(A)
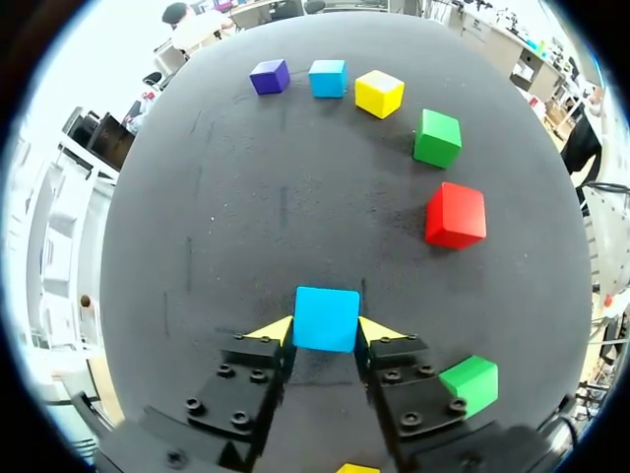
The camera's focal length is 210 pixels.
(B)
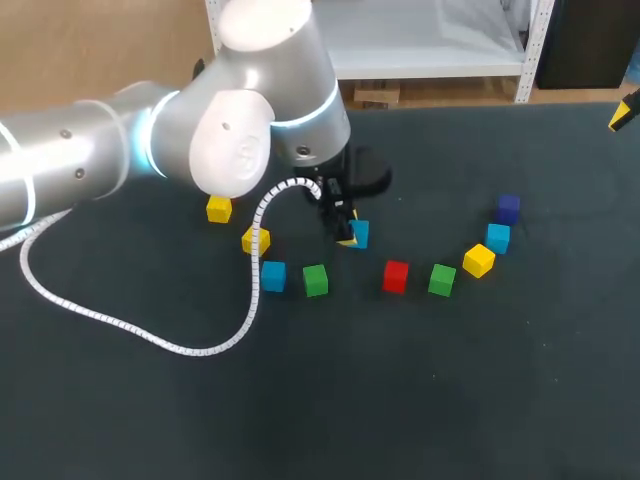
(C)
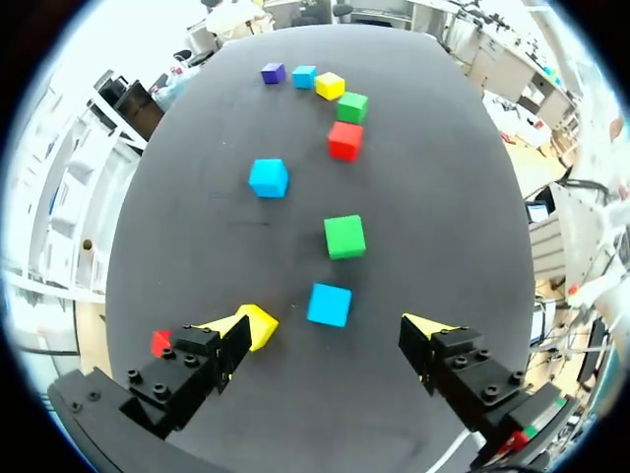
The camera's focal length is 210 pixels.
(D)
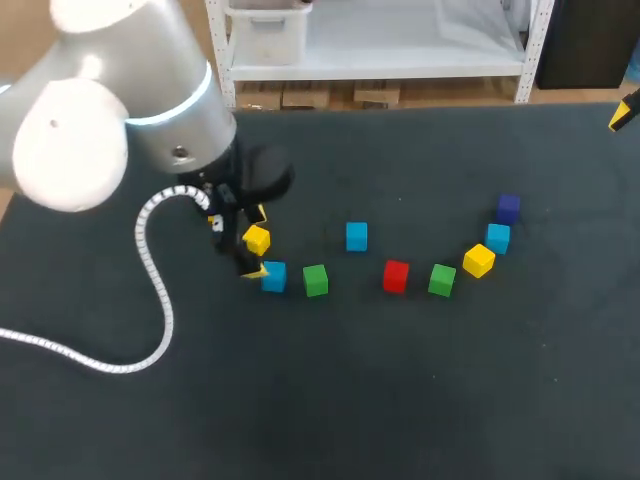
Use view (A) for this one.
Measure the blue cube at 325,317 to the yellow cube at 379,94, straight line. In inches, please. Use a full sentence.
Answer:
Taking depth into account, the blue cube at 325,317 and the yellow cube at 379,94 are 6.4 inches apart.
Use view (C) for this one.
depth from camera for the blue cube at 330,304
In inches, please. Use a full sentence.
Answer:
The blue cube at 330,304 is at a depth of 6.2 inches.
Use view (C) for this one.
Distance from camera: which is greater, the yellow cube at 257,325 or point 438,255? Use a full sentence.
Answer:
Comparing how far the yellow cube at 257,325 and point 438,255 are from the camera, the farther is point 438,255.
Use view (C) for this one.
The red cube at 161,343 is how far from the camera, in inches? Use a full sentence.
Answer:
The red cube at 161,343 appears at a camera distance of 6.0 inches.
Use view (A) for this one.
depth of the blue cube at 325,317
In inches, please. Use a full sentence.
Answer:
The distance from the camera to the blue cube at 325,317 is 3.6 inches.
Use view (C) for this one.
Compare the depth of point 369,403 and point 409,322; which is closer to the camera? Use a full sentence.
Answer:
For point 369,403 versus point 409,322, closer to the camera is point 409,322.
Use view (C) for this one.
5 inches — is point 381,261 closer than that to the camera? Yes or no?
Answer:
No
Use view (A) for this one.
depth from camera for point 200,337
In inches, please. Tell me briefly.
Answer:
Measured from the camera, point 200,337 is 4.9 inches away.
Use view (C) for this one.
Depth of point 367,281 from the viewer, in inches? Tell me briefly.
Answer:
Measured from the camera, point 367,281 is 7.4 inches away.
